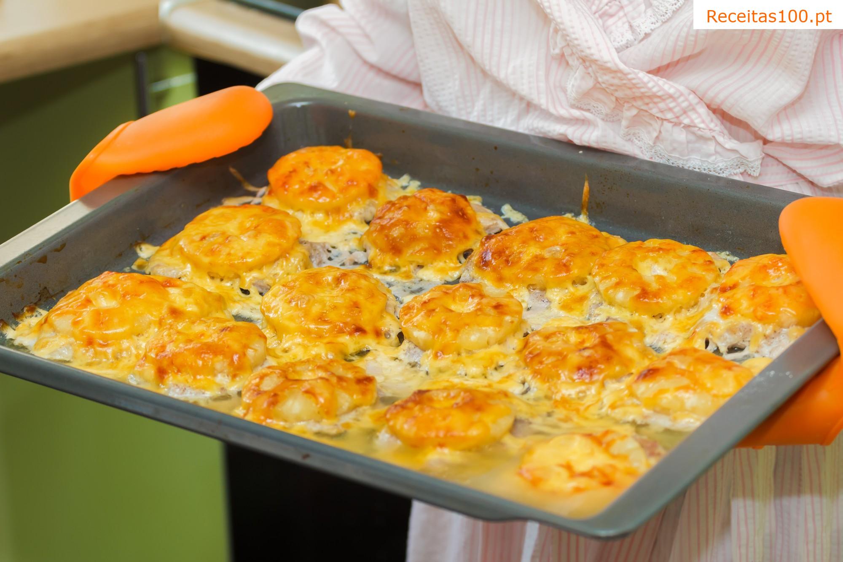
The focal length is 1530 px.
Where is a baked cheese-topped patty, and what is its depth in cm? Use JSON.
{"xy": [115, 319], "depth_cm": 71.7}
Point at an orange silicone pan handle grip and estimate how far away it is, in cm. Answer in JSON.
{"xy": [176, 137], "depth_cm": 80.6}
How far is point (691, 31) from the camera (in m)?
0.758
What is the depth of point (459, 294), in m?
0.731
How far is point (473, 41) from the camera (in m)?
0.830
